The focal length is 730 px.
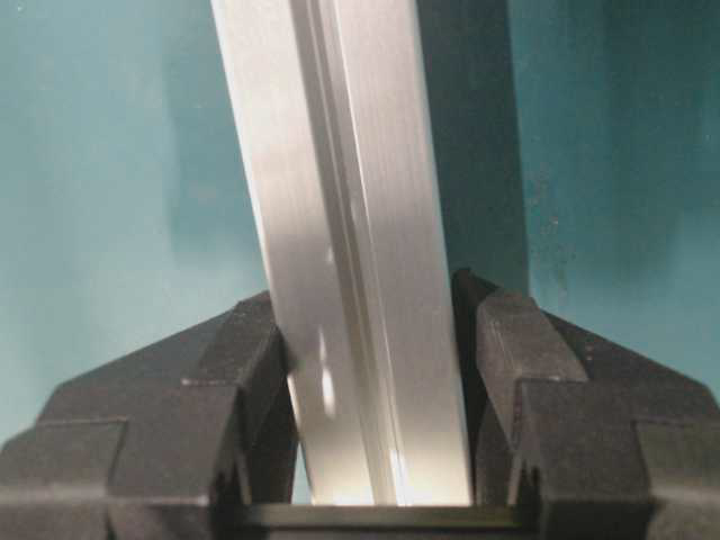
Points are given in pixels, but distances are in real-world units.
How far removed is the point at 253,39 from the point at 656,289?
115mm

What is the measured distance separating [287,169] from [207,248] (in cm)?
6.7

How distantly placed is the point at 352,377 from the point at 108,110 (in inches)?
3.51

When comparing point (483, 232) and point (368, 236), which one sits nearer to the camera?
point (368, 236)

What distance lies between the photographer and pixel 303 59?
0.11 meters

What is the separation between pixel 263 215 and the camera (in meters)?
0.12

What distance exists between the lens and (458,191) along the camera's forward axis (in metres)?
0.17

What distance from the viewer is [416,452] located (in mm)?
127

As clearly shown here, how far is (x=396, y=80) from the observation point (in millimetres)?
110

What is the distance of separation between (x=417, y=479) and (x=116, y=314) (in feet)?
0.30

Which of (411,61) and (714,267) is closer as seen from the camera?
(411,61)

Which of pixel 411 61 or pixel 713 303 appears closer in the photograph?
pixel 411 61

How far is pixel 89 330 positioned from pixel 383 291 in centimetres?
9.6

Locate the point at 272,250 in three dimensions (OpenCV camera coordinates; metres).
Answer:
(-0.013, -0.005, 0.117)

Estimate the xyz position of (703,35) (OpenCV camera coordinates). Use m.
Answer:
(0.075, -0.053, 0.156)

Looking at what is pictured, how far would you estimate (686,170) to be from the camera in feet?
0.54

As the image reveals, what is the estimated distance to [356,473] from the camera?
0.13m

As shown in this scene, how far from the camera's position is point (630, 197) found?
0.550 ft

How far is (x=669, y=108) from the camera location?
0.529 ft

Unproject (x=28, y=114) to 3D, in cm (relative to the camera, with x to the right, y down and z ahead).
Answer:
(-7.4, -3.8, 16.6)
